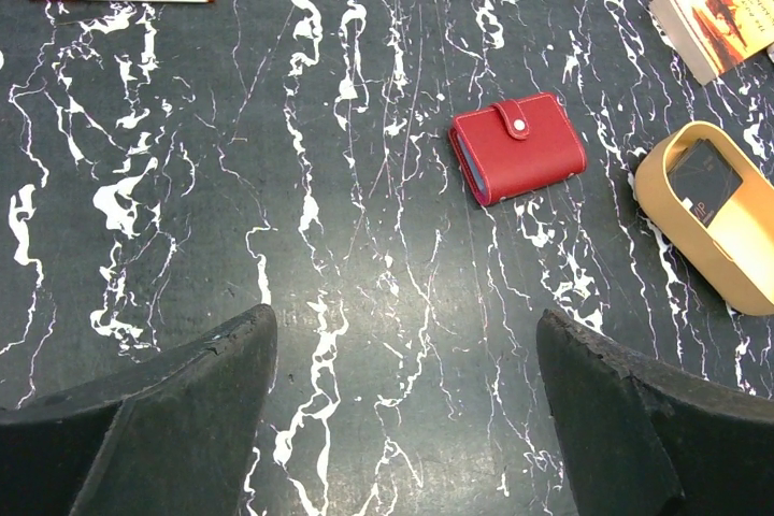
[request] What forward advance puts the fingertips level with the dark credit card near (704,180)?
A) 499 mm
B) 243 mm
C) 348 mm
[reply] B
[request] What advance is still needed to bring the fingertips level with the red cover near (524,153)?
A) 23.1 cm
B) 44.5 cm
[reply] A
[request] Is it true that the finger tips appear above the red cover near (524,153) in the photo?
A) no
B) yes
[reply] A
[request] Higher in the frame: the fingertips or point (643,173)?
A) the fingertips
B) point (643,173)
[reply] B
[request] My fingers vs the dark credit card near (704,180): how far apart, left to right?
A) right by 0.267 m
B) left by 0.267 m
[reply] A
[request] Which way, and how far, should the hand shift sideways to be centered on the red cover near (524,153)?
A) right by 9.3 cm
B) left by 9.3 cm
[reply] A
